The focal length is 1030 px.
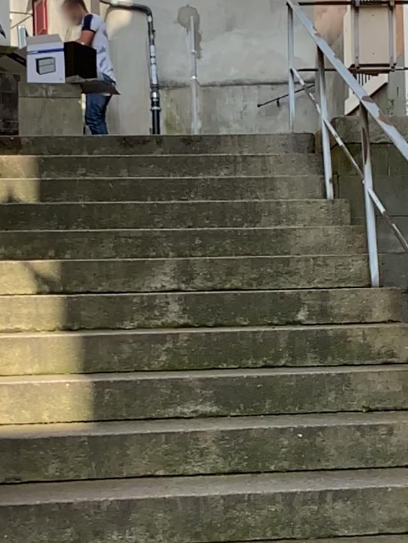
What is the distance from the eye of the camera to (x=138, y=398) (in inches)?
157

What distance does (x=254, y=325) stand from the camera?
4.59 m

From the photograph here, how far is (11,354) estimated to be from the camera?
426 cm

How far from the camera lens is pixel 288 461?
12.0 feet
